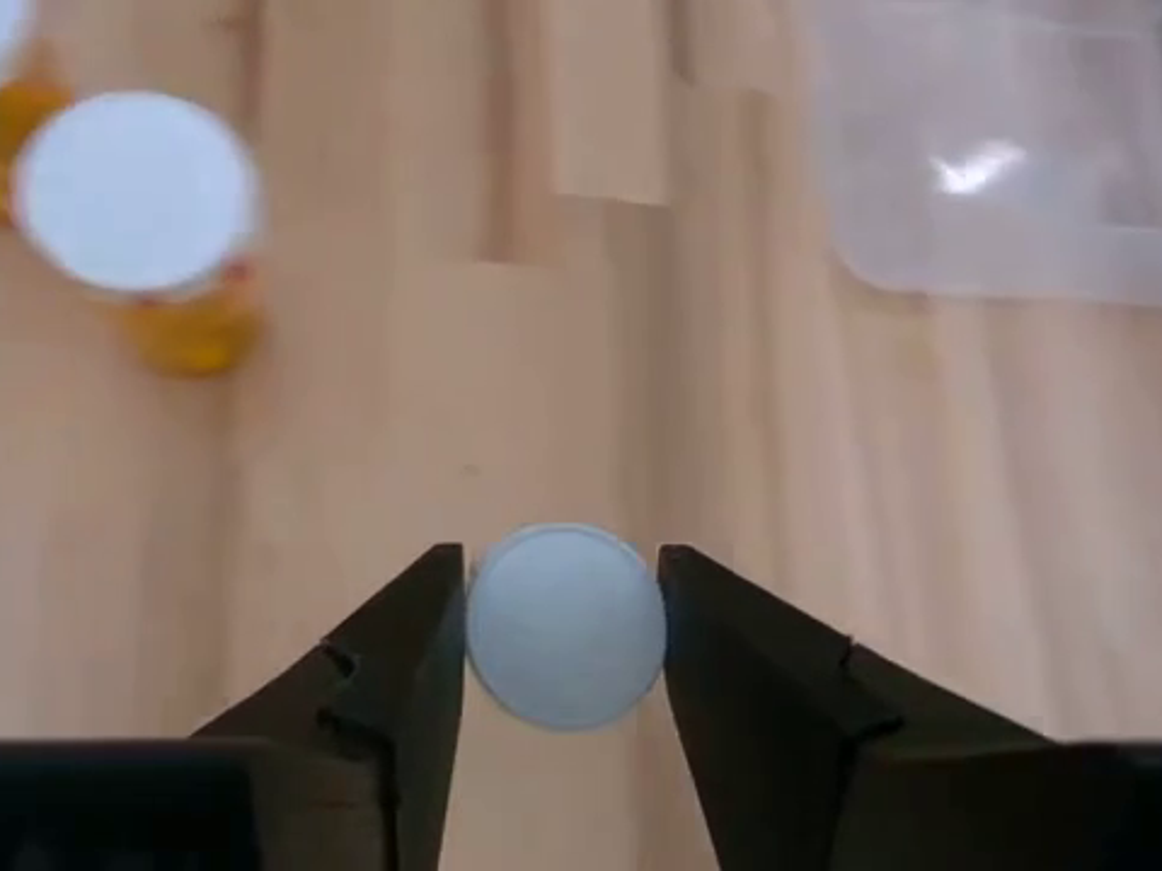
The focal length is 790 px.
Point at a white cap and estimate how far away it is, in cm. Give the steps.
Location: (567, 620)
Endpoints: (566, 526), (566, 729)
Apparent size = 729 − 526 = 203 px
Actual size ≈ 2.6 cm
Depth = focal length × actual size / apparent size = 790 × 2.6 / 203 = 10.1 cm
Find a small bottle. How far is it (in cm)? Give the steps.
Location: (139, 177)
Endpoints: (92, 289), (241, 143)
Apparent size = √((241 − 92)² + (289 − 143)²) = 209 px
Actual size ≈ 4.3 cm
Depth = focal length × actual size / apparent size = 790 × 4.3 / 209 = 16.3 cm
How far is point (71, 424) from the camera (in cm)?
20.8
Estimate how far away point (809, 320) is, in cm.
26.4
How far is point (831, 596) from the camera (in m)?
0.242
